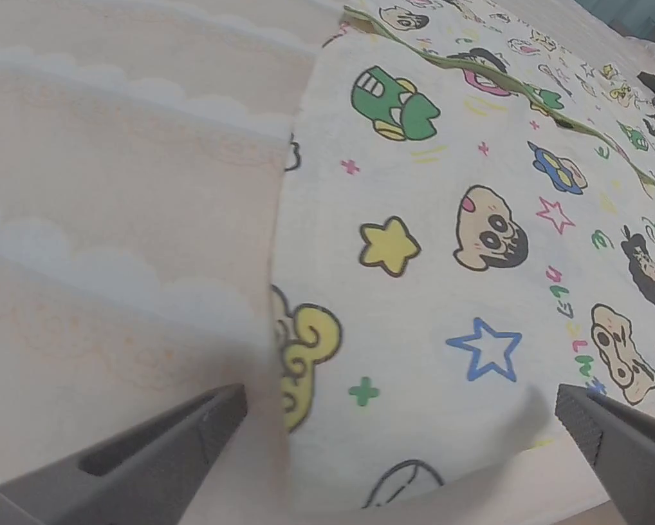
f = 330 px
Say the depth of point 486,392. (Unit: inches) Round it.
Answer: 4 inches
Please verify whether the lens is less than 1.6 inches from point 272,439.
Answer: no
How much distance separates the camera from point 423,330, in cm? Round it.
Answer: 10 centimetres
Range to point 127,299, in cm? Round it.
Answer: 9 centimetres
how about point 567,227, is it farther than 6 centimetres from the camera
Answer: yes
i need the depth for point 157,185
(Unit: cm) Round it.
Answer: 11 centimetres
